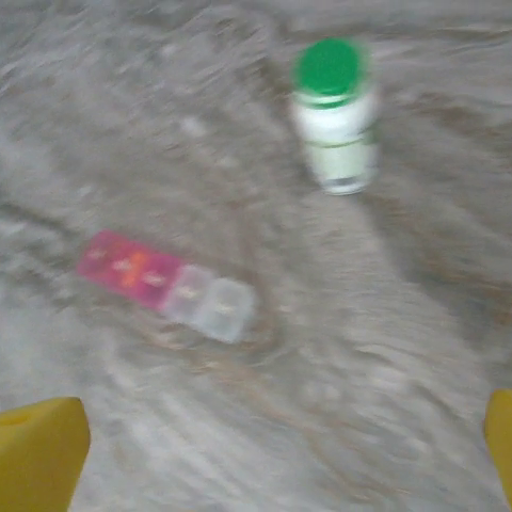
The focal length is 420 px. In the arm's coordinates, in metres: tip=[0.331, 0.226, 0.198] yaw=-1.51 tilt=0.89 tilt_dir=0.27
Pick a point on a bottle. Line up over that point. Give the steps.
Bottle: at (334, 104)
Going straight down, the gripper lands at: (359, 432)
Error right in the image: about 0.010 m (as if seen from straight overhead; perspective puts the point's pixel left of the landing spot)
Error up in the image: about 0.170 m
Image right, in the arm's axes = (cos(yaw), sin(yaw)) = (cos(-1.51), sin(-1.51)) = (0.061, -0.998)
Image up, in the arm's axes = (-sin(yaw), cos(yaw)) = (0.998, 0.061)
Move = error right * image right + error up * image up = 0.010 * (0.061, -0.998) + 0.170 * (0.998, 0.061) = (0.170, 0.000) m
Target = tip + move = (0.331, 0.226) + (0.170, 0.000) = (0.501, 0.226) m
Length of the move = sqrt(0.170^2 + 0.000^2) = 0.170 m
Lined up before the move (within 0.02 m)? 0.170 >= 0.02, so no
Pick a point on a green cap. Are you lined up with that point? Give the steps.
Green cap: at (331, 66)
Going straight down, the gripper lands at: (359, 432)
Error right in the image: about 0.011 m (as if seen from straight overhead; perspective puts the point's pixel left of the landing spot)
Error up in the image: about 0.188 m
Image right, in the arm's axes = (cos(yaw), sin(yaw)) = (cos(-1.51), sin(-1.51)) = (0.061, -0.998)
Image up, in the arm's axes = (-sin(yaw), cos(yaw)) = (0.998, 0.061)
Move = error right * image right + error up * image up = 0.011 * (0.061, -0.998) + 0.188 * (0.998, 0.061) = (0.188, 0.000) m
Target = tip + move = (0.331, 0.226) + (0.188, 0.000) = (0.519, 0.226) m
Length of the move = sqrt(0.188^2 + 0.000^2) = 0.188 m
Lined up (within 0.02 m)? 0.188 >= 0.02, so no
